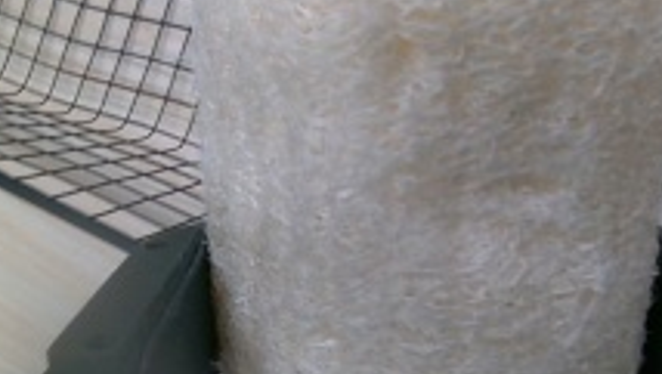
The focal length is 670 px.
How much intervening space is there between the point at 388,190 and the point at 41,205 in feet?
0.43

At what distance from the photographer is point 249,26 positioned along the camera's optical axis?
0.225 ft

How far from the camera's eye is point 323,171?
0.230 ft

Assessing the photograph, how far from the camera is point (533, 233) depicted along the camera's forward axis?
70mm

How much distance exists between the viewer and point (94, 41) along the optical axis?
0.27 meters

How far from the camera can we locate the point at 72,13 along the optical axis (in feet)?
0.89

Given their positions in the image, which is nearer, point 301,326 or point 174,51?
point 301,326

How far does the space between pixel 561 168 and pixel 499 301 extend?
16 millimetres

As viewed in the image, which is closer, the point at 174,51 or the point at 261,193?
the point at 261,193

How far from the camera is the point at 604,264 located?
0.235 ft

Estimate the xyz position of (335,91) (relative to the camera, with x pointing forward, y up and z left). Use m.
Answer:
(0.067, 0.009, -0.001)

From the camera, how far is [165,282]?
0.08 metres

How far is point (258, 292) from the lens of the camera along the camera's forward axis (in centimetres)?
8.0

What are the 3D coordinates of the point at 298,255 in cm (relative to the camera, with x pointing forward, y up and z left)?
(7.5, -0.8, 0.3)

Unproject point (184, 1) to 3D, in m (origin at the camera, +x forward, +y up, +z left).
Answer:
(0.252, 0.067, 0.053)

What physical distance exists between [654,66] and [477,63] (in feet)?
0.06

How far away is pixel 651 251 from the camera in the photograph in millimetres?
76

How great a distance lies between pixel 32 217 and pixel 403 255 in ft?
0.81

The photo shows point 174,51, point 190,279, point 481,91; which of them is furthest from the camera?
point 174,51

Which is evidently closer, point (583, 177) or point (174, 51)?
point (583, 177)

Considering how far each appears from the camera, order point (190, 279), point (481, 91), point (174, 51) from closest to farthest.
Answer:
point (481, 91), point (190, 279), point (174, 51)
